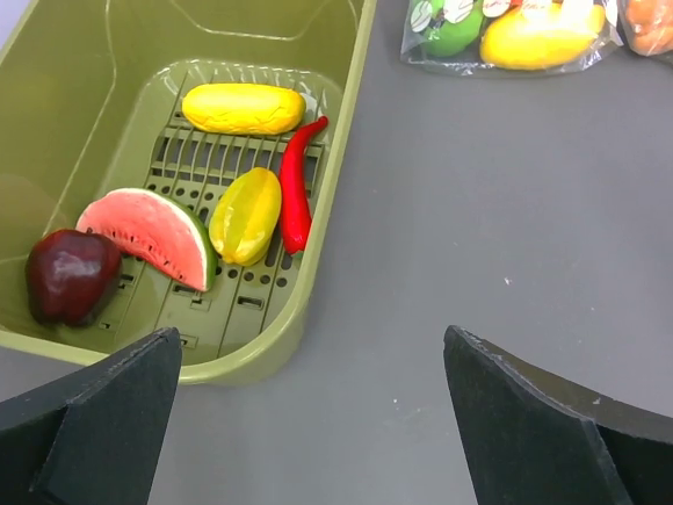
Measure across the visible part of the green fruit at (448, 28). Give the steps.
Real size ≈ 5.9 cm
Endpoints: (426, 28), (480, 28)
Apparent size = 480 - 426 = 54 px
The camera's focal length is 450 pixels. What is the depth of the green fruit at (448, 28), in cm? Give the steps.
Distance from the camera = focal length × real size / apparent size = 450 × 5.9 / 54 = 49.2 cm
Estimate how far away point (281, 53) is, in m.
0.484
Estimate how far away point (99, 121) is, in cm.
45.4
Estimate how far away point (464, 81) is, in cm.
51.3
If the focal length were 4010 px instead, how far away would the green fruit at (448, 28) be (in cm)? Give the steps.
Distance from the camera = focal length × real size / apparent size = 4010 × 5.9 / 54 = 438.1 cm
